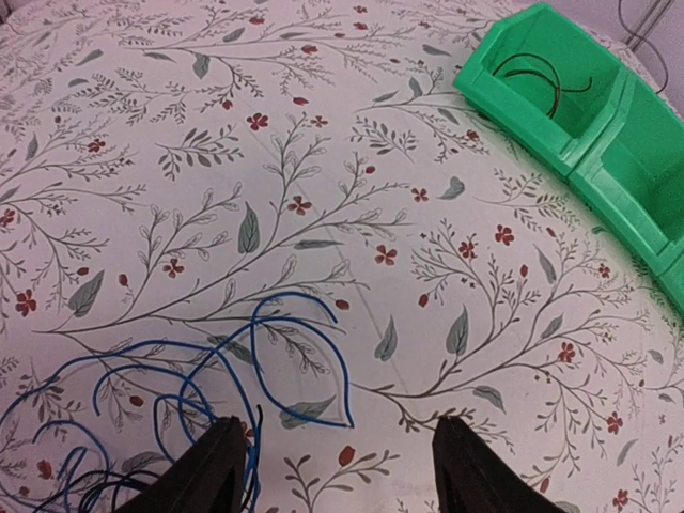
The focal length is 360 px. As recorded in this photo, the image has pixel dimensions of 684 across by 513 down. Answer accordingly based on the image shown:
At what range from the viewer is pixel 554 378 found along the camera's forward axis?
20.4cm

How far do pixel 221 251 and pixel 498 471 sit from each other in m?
0.185

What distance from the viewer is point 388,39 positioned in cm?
32.4

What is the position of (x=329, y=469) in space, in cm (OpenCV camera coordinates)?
(-0.5, 11.4, 16.7)

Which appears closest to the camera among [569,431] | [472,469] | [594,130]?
[472,469]

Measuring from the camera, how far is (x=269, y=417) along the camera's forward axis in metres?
0.175

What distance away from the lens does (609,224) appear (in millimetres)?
254

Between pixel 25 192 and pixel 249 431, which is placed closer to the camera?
pixel 249 431

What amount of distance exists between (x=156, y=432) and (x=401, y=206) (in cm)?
20.3

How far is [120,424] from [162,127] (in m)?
0.205

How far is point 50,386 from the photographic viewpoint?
6.21 inches

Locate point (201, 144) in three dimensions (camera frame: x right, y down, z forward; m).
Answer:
(-0.097, -0.075, 0.239)

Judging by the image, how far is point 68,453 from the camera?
144 millimetres

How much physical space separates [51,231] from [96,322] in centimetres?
7.9

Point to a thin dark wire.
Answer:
[558, 89]

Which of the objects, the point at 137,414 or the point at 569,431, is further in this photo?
the point at 569,431

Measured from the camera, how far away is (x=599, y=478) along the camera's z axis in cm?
17.6

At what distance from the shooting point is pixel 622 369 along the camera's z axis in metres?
0.213
